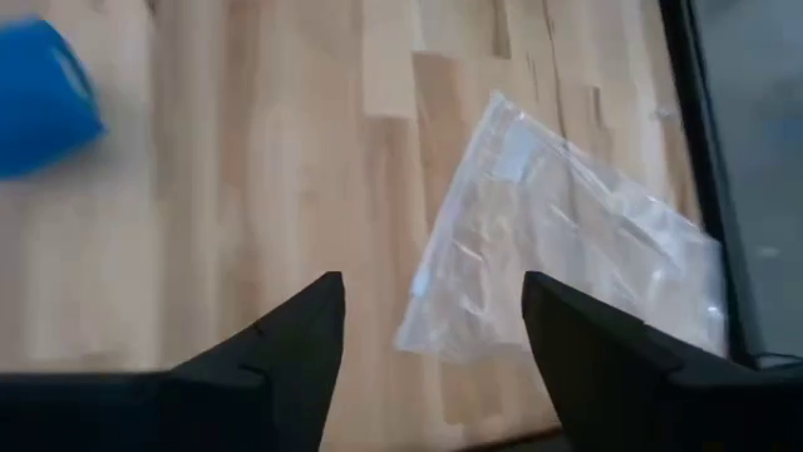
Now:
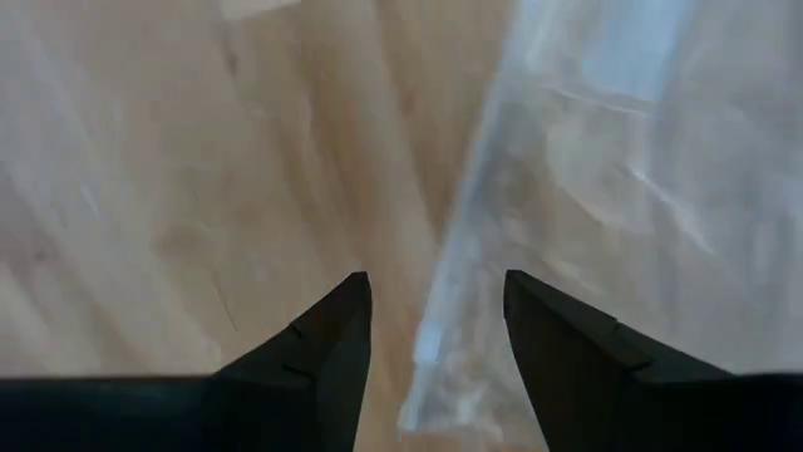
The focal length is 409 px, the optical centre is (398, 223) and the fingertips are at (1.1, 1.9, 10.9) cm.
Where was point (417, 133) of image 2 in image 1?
[428, 175]
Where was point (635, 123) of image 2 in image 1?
[511, 189]
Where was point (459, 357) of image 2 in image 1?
[438, 293]
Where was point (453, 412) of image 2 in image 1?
[428, 337]
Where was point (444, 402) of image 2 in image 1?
[426, 326]
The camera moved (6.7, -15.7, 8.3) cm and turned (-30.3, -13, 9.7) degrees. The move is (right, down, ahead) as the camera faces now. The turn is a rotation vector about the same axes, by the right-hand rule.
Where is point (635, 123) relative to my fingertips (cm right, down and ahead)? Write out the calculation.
Same point in image 1: (511, 189)
Lens distortion: small
With the camera's turn undone = (511, 189) rotated by (30.3, 13, -9.7) degrees = (632, -122)
Parallax in y = -122 - 123 = -245 px
Pixels from centre = -122 - 223 = -345 px
Depth = (focal length * move down - pixels from centre * move ahead) / parallax = (409 * (-15.7) - (-345) * 8.3) / (-245) = (-6421.3 - (-2863.5)) / (-245) = -3557.8 / (-245) = 14.5 cm
Right of the camera = (x - centre x) * depth / focal length = (635 - 398) * 14.5 / 409 = 8.4 cm
Down from the camera = (y - centre y) * depth / focal length = (123 - 223) * 14.5 / 409 = -3.5 cm
From the fingertips = (right, down, depth) - fingertips = (8.4, -3.5, 14.5) - (1.1, 1.9, 10.9) = (7.3, -5.4, 3.6) cm
Between the fingers? no
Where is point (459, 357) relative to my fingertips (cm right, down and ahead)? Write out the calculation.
Same point in image 1: (438, 293)
Lens distortion: small
With the camera's turn undone = (438, 293) rotated by (30.3, 13, -9.7) degrees = (536, 49)
Parallax in y = 49 - 357 = -308 px
Pixels from centre = 49 - 223 = -174 px
Depth = (focal length * move down - pixels from centre * move ahead) / parallax = (409 * (-15.7) - (-174) * 8.3) / (-308) = (-6421.3 - (-1444.2)) / (-308) = -4977.1 / (-308) = 16.2 cm
Right of the camera = (x - centre x) * depth / focal length = (459 - 398) * 16.2 / 409 = 2.4 cm
Down from the camera = (y - centre y) * depth / focal length = (357 - 223) * 16.2 / 409 = 5.3 cm
From the fingertips = (right, down, depth) - fingertips = (2.4, 5.3, 16.2) - (1.1, 1.9, 10.9) = (1.3, 3.4, 5.3) cm
Between the fingers? no
